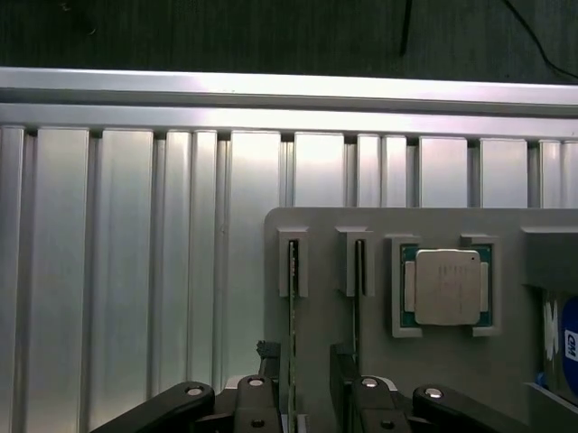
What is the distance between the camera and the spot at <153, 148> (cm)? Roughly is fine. 22
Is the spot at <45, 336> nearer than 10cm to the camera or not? no
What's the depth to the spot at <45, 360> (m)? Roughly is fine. 0.21
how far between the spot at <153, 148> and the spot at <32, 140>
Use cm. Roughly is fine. 8
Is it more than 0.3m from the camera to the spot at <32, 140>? no
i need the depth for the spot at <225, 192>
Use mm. 222
